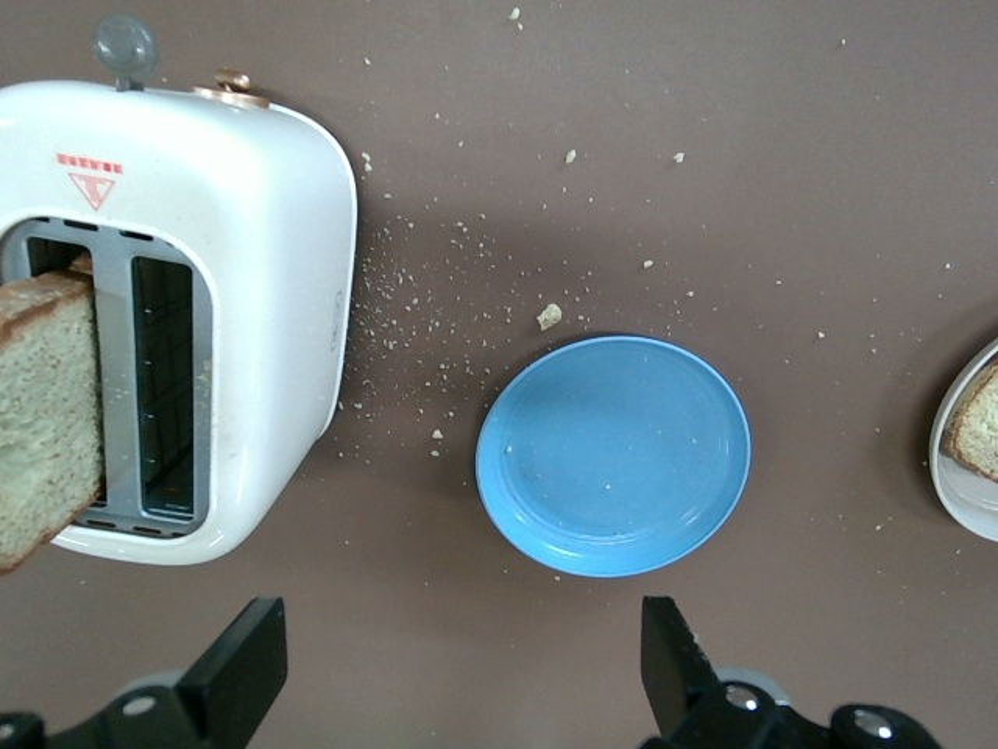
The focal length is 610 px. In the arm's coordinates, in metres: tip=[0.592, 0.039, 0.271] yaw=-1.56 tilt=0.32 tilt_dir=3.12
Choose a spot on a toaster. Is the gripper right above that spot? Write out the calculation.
Toaster: pixel (206, 202)
Going straight down, the gripper lands at: (492, 313)
Gap right in the picture: about -0.106 m
Gap up in the picture: about 0.095 m
Picture right, in the arm's axes = (cos(yaw), sin(yaw)) = (cos(-1.56), sin(-1.56)) = (0.011, -1.000)
Picture up, in the arm's axes = (-sin(yaw), cos(yaw)) = (1.000, 0.011)
Move = gap right * picture right + gap up * picture up = -0.106 * (0.011, -1.000) + 0.095 * (1.000, 0.011) = (0.094, 0.107) m
New position = tip + move = (0.592, 0.039) + (0.094, 0.107) = (0.686, 0.146) m
Length of the move = sqrt(0.094^2 + 0.107^2) = 0.142 m
Lined up (within 0.02 m)? 0.142 >= 0.02, so no
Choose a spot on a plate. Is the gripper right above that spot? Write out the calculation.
Plate: pixel (615, 456)
Going straight down, the gripper lands at: (492, 313)
Gap right in the picture: about 0.089 m
Gap up in the picture: about -0.111 m
Picture right, in the arm's axes = (cos(yaw), sin(yaw)) = (cos(-1.56), sin(-1.56)) = (0.011, -1.000)
Picture up, in the arm's axes = (-sin(yaw), cos(yaw)) = (1.000, 0.011)
Move = gap right * picture right + gap up * picture up = 0.089 * (0.011, -1.000) + (-0.111) * (1.000, 0.011) = (-0.110, -0.090) m
New position = tip + move = (0.592, 0.039) + (-0.110, -0.090) = (0.482, -0.051) m
Length of the move = sqrt((-0.110)^2 + (-0.090)^2) = 0.142 m
Lined up (within 0.02 m)? 0.142 >= 0.02, so no
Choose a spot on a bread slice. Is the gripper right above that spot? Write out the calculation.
Bread slice: pixel (50, 386)
Going straight down, the gripper lands at: (492, 313)
Gap right in the picture: about -0.174 m
Gap up in the picture: about 0.027 m, ignoring height (the point only appears below the landing spot because of the viewpoint)
Picture right, in the arm's axes = (cos(yaw), sin(yaw)) = (cos(-1.56), sin(-1.56)) = (0.011, -1.000)
Picture up, in the arm's axes = (-sin(yaw), cos(yaw)) = (1.000, 0.011)
Move = gap right * picture right + gap up * picture up = -0.174 * (0.011, -1.000) + 0.027 * (1.000, 0.011) = (0.025, 0.174) m
New position = tip + move = (0.592, 0.039) + (0.025, 0.174) = (0.617, 0.213) m
Length of the move = sqrt(0.025^2 + 0.174^2) = 0.176 m
Lined up (within 0.02 m)? 0.176 >= 0.02, so no
